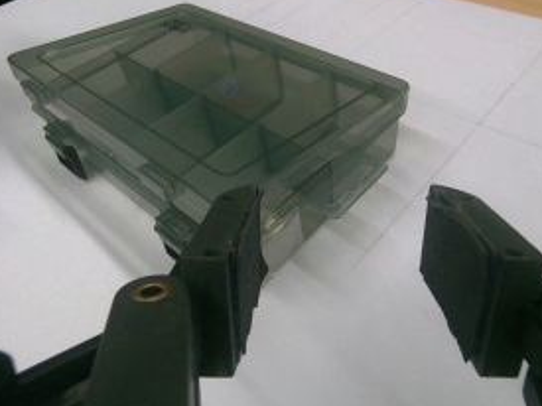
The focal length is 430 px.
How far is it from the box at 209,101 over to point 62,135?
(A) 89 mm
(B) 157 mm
A

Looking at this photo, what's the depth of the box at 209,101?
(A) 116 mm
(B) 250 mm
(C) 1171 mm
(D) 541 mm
B

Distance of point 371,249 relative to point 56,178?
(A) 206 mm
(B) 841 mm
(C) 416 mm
A

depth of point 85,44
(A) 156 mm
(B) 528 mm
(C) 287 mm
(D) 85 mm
C

